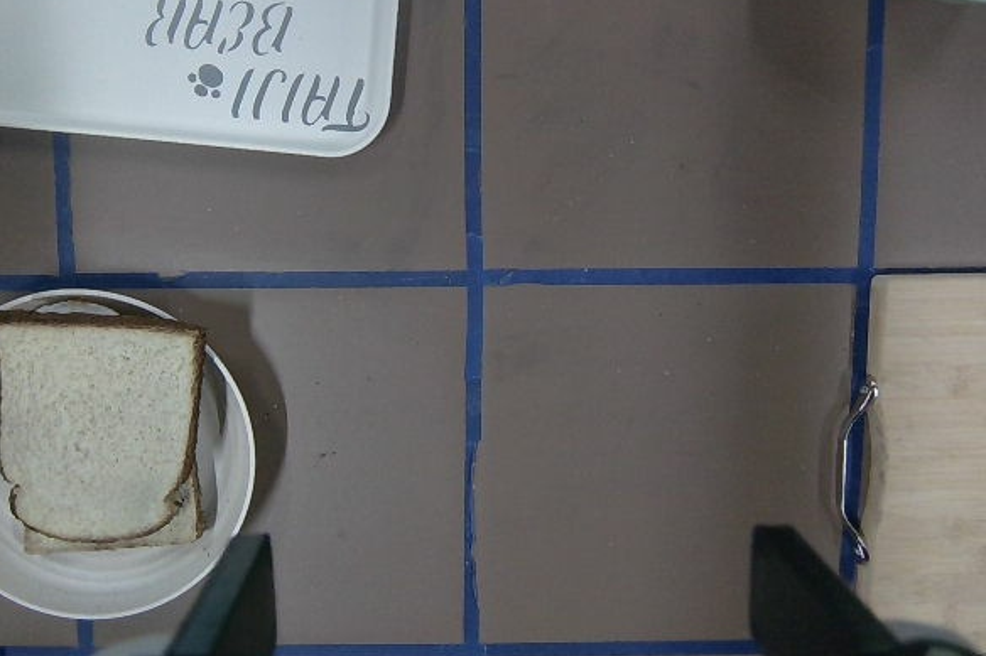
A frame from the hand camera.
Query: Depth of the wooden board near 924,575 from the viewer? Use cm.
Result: 48.2 cm
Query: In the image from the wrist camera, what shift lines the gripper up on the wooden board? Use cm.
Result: Right by 28.2 cm / down by 16.5 cm
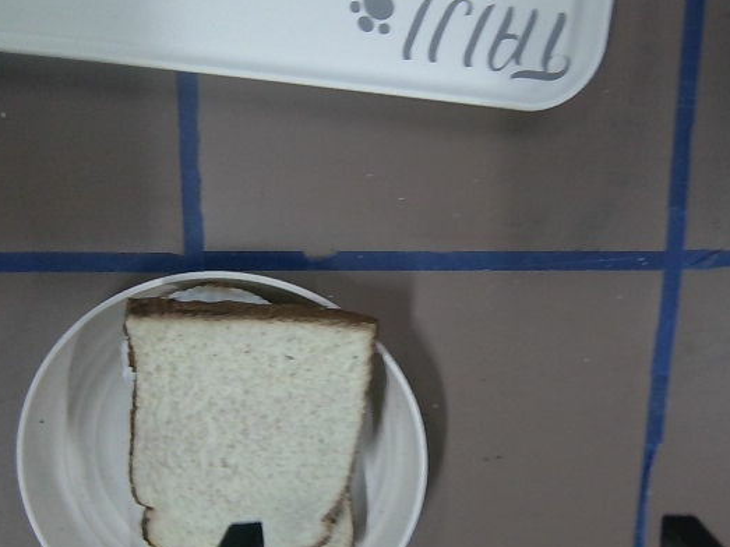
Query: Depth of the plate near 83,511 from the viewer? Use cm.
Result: 33.6 cm
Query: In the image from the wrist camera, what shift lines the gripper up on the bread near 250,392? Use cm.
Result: Left by 8.7 cm / up by 0.2 cm
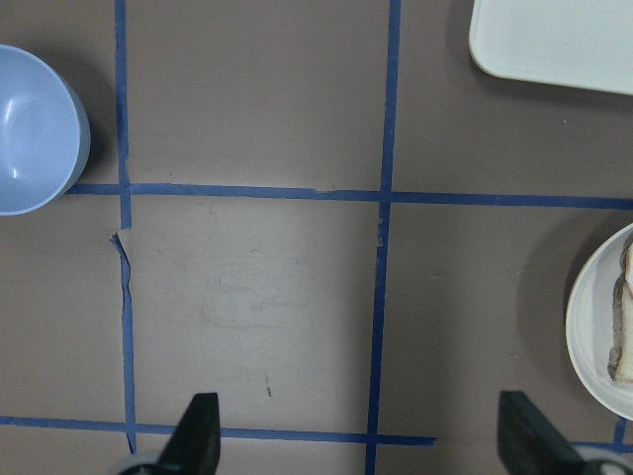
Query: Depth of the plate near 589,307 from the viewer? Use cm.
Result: 42.3 cm
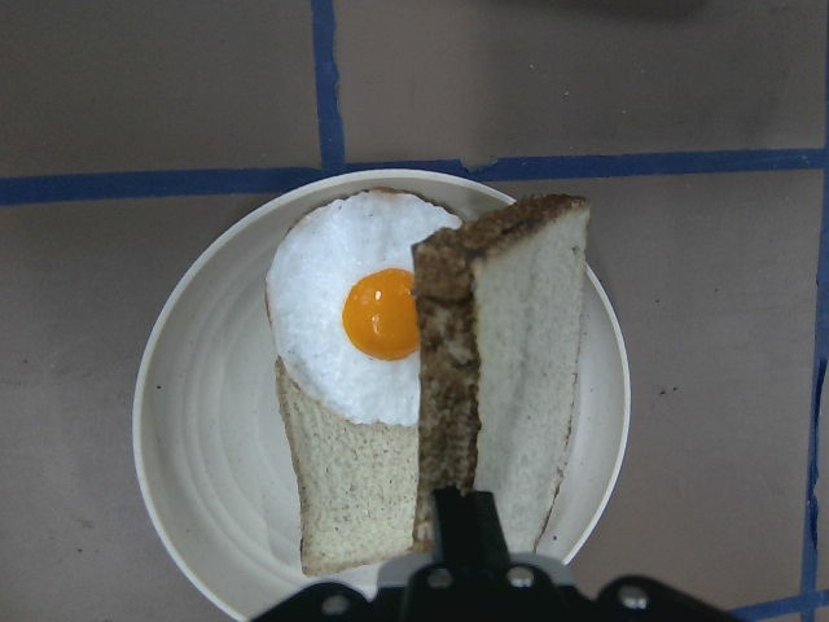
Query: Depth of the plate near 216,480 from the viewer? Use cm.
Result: 24.4 cm
